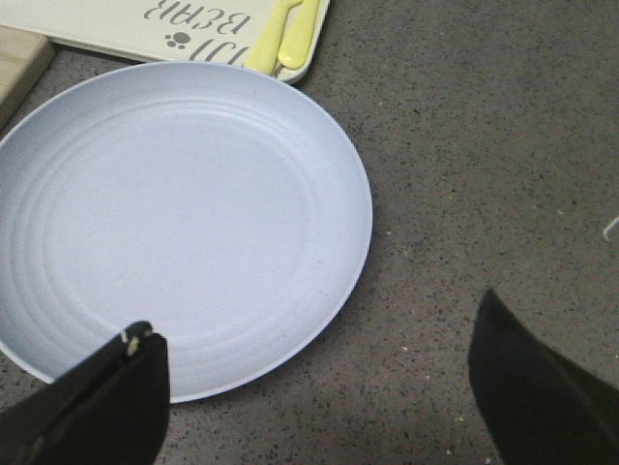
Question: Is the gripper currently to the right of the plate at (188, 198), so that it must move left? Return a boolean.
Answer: true

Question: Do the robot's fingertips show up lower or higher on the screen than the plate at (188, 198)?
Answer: lower

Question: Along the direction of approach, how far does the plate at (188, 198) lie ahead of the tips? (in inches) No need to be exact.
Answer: 8 inches

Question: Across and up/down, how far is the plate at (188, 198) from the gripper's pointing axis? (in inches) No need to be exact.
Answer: 3 inches to the left, 1 inch down

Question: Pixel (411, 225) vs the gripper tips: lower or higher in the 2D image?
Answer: higher

